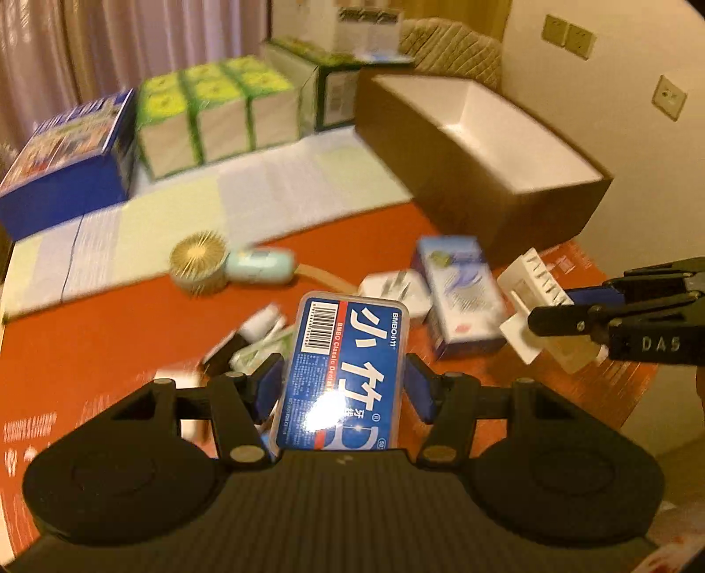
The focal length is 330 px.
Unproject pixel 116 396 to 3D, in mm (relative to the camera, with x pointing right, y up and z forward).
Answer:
(-204, -105, 230)

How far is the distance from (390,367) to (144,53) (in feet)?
5.05

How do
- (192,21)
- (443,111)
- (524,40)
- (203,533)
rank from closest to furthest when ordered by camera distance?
(203,533) → (443,111) → (524,40) → (192,21)

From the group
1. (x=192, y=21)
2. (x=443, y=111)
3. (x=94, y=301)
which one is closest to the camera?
(x=94, y=301)

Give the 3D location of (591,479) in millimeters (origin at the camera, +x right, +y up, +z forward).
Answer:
(49, -39, 42)

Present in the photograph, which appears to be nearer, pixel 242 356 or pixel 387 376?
pixel 387 376

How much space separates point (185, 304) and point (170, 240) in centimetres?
9.8

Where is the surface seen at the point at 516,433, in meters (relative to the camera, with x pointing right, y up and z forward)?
(0.039, -0.035, 0.062)

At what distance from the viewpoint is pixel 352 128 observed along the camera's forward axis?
1.791 ft

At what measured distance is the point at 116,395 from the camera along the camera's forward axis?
0.23 meters

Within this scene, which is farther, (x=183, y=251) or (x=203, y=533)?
(x=183, y=251)

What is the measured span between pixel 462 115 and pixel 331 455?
683mm

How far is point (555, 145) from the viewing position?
1.333 feet

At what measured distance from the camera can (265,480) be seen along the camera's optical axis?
0.05 metres

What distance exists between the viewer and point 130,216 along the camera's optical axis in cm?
37.0

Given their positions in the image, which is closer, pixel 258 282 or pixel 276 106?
pixel 258 282

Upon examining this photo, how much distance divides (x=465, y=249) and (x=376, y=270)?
9.5 cm

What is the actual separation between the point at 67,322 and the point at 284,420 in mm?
312

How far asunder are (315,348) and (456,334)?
15.2 centimetres

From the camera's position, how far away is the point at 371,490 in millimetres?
51

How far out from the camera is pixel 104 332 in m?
0.27

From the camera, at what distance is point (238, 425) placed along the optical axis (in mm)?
72

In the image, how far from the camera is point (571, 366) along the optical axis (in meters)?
0.19
